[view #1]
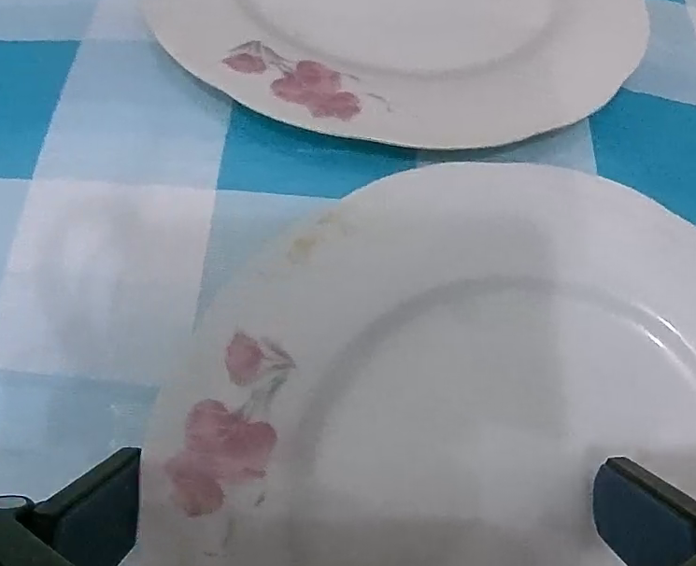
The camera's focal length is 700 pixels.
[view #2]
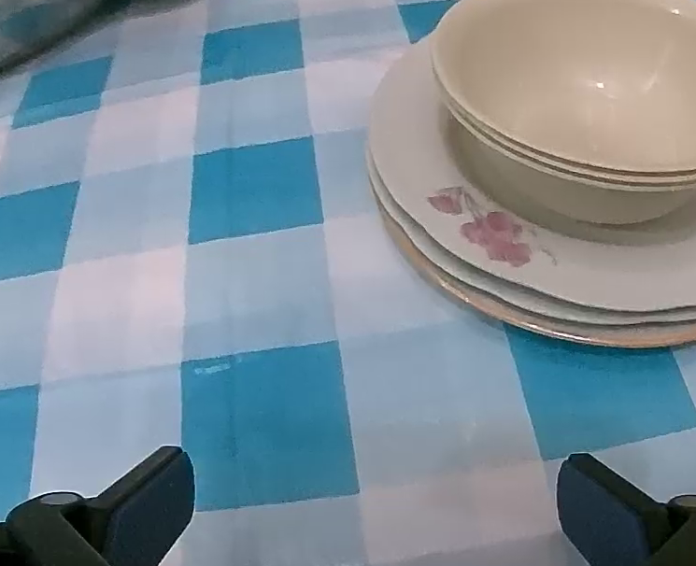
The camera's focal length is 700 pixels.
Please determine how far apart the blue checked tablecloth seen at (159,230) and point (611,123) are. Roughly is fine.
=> Roughly 183 millimeters
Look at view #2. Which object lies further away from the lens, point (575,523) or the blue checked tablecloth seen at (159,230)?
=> The blue checked tablecloth seen at (159,230)
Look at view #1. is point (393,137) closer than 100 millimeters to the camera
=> No
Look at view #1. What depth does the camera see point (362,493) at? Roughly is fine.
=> Roughly 145 millimeters
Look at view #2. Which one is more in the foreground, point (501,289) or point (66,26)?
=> Point (501,289)
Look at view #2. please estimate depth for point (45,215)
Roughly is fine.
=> Roughly 293 millimeters
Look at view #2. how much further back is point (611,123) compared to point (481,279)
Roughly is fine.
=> Roughly 34 millimeters
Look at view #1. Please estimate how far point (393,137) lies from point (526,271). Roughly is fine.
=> Roughly 48 millimeters
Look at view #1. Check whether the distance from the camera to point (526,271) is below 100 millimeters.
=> No
